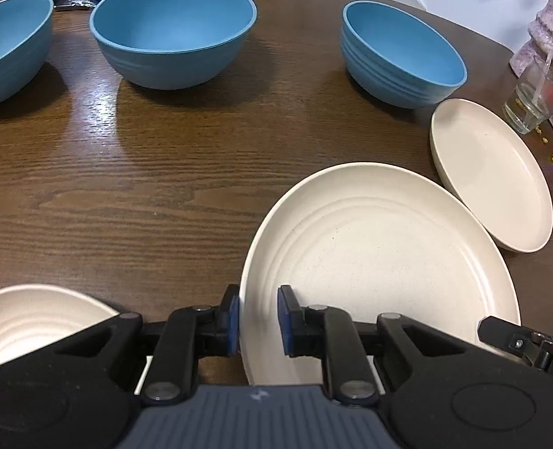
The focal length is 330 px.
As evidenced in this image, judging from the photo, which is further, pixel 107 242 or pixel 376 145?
pixel 376 145

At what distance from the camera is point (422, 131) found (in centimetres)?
33.8

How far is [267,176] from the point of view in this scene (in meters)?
0.267

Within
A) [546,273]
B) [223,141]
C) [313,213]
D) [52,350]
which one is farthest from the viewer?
[546,273]

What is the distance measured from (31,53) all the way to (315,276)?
301 mm

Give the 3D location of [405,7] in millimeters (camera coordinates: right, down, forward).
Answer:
(251, -409, 504)

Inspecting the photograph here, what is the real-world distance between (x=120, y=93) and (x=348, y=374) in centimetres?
30.7

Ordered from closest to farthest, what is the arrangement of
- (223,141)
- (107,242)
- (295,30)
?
(107,242) < (223,141) < (295,30)

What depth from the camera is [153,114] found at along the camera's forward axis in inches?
10.65

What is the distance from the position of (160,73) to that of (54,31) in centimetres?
23.4

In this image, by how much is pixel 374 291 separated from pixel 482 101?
0.409 metres

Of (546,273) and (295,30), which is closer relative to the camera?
(546,273)

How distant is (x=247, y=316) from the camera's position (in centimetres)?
14.5

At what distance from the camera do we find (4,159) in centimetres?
21.9

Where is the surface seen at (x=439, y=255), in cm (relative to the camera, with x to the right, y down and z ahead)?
(11.1, 2.2, 20.8)

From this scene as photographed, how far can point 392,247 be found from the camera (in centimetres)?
20.3

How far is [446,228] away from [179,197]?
19.7cm

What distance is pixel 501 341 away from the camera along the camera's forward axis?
172 mm

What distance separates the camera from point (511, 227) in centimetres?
30.2

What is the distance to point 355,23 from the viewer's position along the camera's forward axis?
32.3 cm

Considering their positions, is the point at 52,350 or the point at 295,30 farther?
the point at 295,30

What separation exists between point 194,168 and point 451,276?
20.7cm

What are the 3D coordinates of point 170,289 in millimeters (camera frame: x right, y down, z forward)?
(-70, 44, 213)
